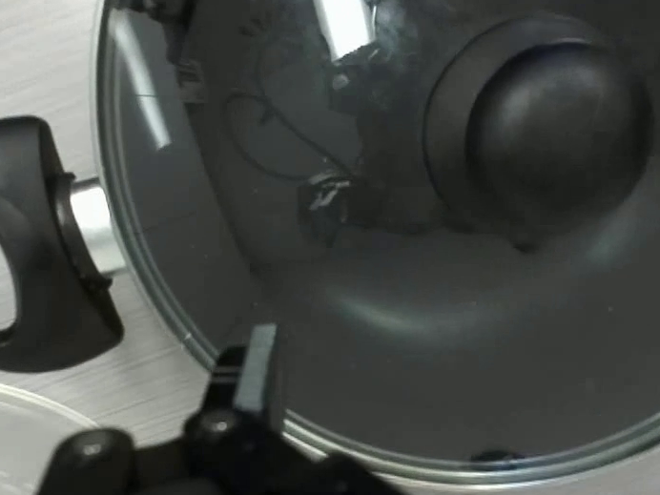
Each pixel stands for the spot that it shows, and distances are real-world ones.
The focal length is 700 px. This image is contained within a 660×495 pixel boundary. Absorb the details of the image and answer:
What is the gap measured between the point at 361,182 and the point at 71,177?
13.2 cm

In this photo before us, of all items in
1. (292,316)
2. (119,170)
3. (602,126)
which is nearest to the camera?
(602,126)

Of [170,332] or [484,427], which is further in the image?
[484,427]

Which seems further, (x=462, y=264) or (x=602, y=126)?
(x=462, y=264)

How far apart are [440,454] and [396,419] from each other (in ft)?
0.075

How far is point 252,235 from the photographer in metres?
0.318

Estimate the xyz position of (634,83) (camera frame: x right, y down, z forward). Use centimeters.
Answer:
(7.3, -3.9, 16.8)

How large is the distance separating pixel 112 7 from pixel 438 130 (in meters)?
0.109

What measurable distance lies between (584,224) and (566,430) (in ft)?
0.340

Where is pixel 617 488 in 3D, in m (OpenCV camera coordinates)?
(0.154, 0.129, 0.367)

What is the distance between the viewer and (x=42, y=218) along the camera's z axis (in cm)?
22.1

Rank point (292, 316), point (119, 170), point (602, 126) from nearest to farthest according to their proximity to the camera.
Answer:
point (602, 126)
point (119, 170)
point (292, 316)

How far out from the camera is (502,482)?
0.233 meters

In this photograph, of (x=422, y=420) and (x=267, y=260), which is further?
(x=267, y=260)

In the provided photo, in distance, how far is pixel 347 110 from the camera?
1.010 feet

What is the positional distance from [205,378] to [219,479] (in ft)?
0.805

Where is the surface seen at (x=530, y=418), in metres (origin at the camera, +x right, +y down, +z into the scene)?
(0.076, 0.064, 0.260)

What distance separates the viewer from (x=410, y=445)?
0.800 ft

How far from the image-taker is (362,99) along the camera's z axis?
0.306m

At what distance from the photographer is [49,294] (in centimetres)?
22.6

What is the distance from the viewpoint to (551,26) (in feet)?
0.552

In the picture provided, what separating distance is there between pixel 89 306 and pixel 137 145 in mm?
55

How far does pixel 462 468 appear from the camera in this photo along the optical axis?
0.237 metres
